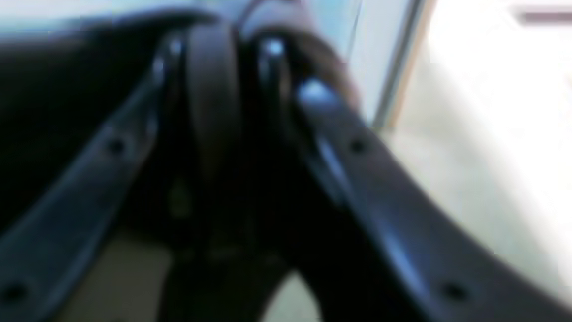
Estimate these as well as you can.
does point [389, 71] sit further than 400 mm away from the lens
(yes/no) Yes.
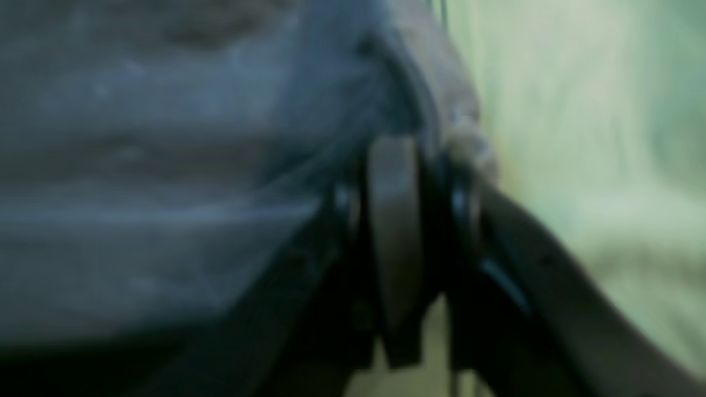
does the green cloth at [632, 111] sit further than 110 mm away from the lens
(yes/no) Yes.
